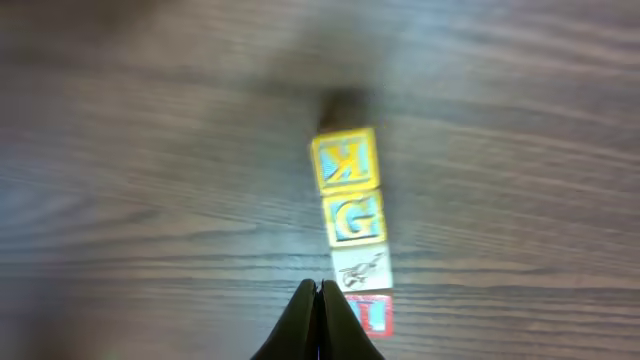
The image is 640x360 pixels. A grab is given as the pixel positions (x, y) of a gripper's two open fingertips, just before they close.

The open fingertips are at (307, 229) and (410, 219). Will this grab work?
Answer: Yes

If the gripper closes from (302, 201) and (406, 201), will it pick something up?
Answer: Yes

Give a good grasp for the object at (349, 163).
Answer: [[315, 233], [402, 223]]

